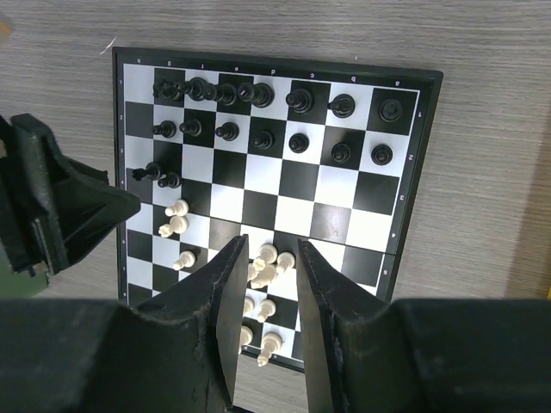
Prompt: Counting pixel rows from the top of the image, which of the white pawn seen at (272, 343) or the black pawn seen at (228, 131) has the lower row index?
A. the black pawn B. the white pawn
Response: A

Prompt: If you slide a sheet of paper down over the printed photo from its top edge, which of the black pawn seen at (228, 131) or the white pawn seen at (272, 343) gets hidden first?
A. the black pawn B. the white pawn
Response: A

